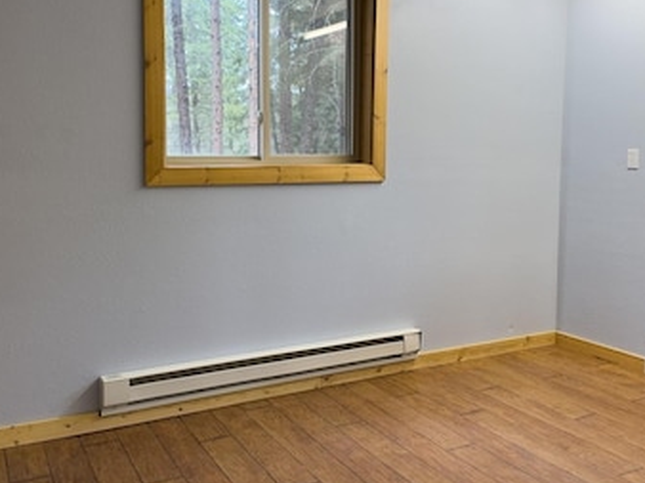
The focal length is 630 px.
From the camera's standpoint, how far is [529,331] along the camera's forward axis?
160 inches

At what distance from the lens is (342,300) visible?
132 inches

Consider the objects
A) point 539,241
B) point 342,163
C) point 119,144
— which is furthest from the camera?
point 539,241

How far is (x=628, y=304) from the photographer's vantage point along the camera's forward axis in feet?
12.3

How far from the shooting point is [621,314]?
3782 millimetres

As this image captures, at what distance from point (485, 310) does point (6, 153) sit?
2.74m

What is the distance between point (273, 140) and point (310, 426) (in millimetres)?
1367

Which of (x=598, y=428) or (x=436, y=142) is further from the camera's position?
(x=436, y=142)

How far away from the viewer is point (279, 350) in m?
3.16

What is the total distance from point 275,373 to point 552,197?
2.10m

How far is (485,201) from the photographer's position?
3.77 meters

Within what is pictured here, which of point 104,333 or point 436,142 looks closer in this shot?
point 104,333

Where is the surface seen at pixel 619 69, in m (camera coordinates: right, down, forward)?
(1.69, -0.99, 3.64)

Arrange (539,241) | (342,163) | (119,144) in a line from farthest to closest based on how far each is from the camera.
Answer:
1. (539,241)
2. (342,163)
3. (119,144)

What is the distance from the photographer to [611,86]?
3.69 m

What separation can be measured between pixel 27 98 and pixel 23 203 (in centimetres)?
42

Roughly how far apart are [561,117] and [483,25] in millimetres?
829

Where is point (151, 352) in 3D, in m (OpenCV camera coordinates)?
(-0.77, 0.49, 2.85)

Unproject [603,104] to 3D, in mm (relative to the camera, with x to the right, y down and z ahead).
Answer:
(1643, -815, 3743)

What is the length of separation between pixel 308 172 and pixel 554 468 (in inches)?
64.7

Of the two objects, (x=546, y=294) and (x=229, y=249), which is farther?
(x=546, y=294)

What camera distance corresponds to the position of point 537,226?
399 cm

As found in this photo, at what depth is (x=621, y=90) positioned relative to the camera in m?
3.64
